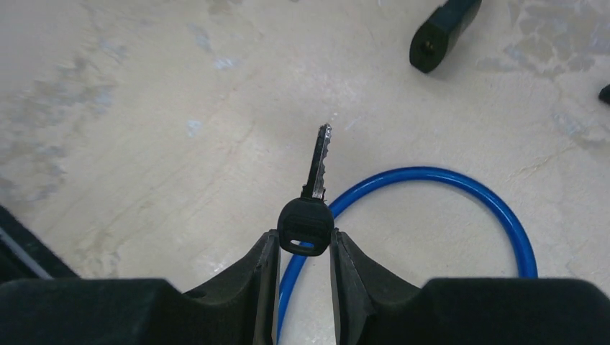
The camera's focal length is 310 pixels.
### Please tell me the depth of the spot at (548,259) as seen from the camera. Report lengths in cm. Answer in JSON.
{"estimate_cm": 24.2}

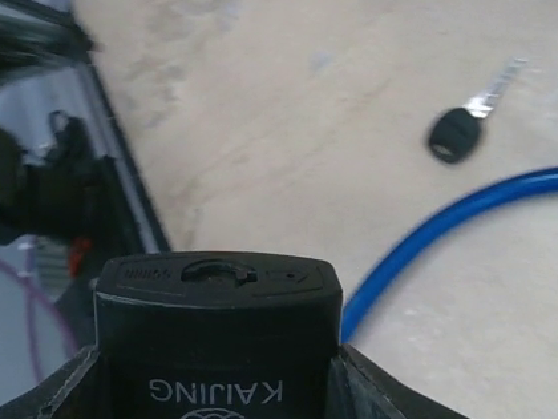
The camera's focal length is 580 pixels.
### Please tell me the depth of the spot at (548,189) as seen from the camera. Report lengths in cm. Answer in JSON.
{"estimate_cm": 27.7}

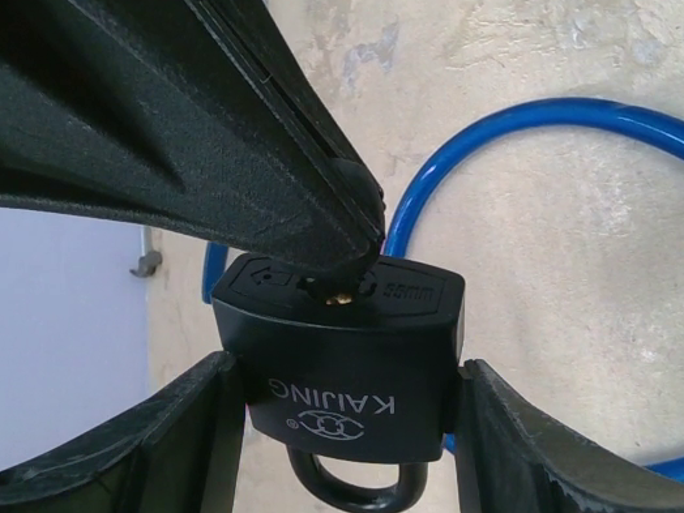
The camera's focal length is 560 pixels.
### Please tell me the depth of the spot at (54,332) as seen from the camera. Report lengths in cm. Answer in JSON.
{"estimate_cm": 62.3}

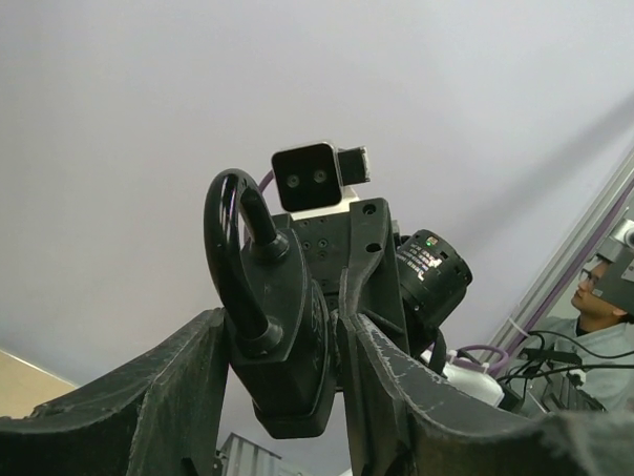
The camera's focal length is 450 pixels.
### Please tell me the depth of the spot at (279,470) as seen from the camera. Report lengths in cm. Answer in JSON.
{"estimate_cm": 76.0}

